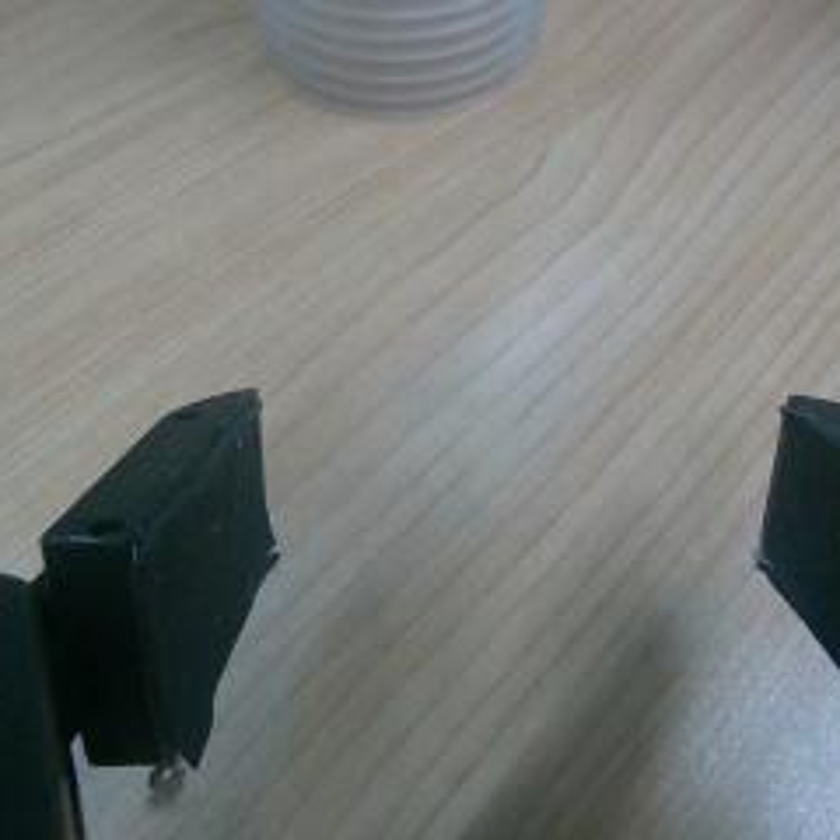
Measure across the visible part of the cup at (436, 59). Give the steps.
True span ≈ 5.9 cm
Edges: (278, 59), (530, 59)
Apparent span = 530 - 278 = 252 px
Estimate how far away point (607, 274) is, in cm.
15.0
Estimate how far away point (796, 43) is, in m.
0.190
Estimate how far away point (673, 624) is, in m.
0.115
